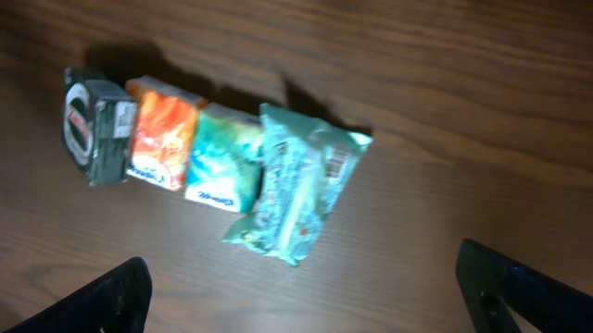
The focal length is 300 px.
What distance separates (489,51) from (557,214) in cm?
14.4

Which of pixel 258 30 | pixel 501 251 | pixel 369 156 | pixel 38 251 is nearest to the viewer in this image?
pixel 258 30

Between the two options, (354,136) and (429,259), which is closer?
(354,136)

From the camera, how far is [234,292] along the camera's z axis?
0.298 meters

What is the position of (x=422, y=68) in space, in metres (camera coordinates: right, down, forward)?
(0.088, -0.066, 0.206)

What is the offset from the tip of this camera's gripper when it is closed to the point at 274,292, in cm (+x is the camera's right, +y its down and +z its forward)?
(-1.8, 9.0, 19.9)

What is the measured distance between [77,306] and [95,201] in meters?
0.247

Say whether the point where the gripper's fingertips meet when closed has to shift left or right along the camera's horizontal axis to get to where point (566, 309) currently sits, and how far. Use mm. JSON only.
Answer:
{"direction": "right", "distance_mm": 54}

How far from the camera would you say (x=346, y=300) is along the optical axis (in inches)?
11.38

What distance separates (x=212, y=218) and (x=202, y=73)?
0.409 ft

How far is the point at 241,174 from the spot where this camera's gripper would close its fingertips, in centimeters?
12.5

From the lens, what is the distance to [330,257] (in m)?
0.272

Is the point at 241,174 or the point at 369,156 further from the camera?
the point at 369,156

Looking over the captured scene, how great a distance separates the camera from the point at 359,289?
11.11 inches

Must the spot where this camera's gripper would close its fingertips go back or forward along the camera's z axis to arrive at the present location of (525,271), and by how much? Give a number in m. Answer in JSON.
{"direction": "back", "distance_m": 0.024}

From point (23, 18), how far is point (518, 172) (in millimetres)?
385

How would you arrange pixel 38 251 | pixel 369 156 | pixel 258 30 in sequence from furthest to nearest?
1. pixel 38 251
2. pixel 369 156
3. pixel 258 30

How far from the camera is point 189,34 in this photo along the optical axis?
0.694 ft

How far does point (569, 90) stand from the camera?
0.662 feet

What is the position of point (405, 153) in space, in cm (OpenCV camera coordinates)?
(8.5, -0.9, 22.9)

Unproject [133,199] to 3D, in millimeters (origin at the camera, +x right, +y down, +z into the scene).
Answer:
(-143, 31, 267)

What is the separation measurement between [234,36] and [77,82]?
0.110 m

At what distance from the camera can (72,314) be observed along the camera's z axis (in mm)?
63

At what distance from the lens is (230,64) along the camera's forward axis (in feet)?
0.710

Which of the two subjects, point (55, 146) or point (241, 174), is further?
point (55, 146)

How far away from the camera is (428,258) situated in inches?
10.34

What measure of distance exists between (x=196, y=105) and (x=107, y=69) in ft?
0.275
